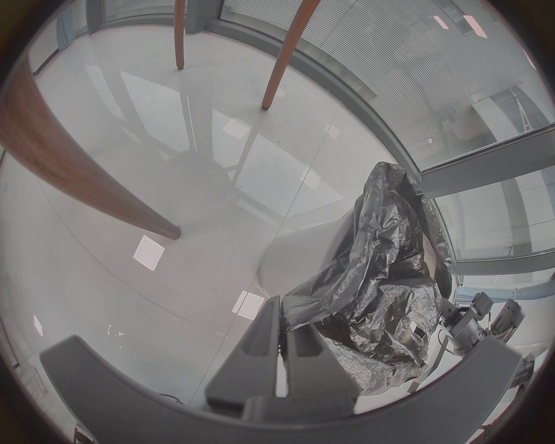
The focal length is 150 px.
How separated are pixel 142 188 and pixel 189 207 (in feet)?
0.39

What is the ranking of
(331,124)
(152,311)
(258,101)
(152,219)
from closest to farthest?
(152,219) < (152,311) < (258,101) < (331,124)

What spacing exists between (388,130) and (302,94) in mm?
495

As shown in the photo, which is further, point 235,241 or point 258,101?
point 258,101

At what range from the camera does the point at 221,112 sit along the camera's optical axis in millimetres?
336

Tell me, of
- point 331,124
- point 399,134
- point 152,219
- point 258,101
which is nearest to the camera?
point 152,219

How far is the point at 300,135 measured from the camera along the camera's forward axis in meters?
0.42

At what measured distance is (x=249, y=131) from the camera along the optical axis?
359mm

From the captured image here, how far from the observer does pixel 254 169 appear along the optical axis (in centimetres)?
35.2

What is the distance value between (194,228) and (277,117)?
0.39m

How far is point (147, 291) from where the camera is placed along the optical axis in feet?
0.74

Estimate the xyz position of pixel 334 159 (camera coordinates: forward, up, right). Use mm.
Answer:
(457, 208, 188)

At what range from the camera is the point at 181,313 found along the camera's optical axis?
0.800 ft

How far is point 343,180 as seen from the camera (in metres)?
0.46

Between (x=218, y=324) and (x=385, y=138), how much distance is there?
3.187 ft

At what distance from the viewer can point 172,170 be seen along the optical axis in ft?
0.92

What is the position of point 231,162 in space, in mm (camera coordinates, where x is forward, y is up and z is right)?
(333, 142, -110)

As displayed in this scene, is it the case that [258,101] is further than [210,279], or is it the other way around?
[258,101]

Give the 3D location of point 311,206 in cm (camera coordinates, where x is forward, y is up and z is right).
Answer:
(39.8, 4.4, 9.0)

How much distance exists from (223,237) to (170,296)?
0.17m

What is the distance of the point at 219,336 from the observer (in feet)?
0.86

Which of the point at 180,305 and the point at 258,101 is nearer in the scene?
the point at 180,305

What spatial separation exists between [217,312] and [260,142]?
0.42 meters
